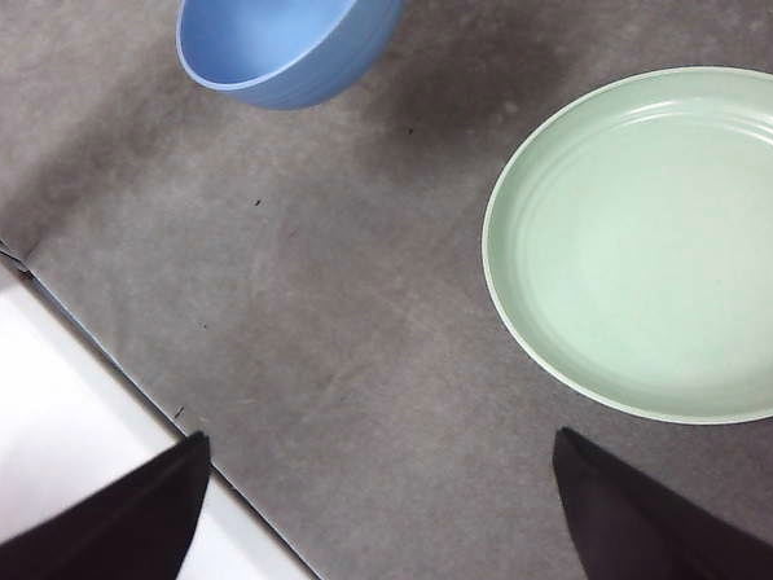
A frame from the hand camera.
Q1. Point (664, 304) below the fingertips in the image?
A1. no

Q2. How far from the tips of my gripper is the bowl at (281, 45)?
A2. 312 millimeters

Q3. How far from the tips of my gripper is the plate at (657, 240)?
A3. 257 millimeters

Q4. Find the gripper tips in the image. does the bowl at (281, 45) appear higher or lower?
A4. higher

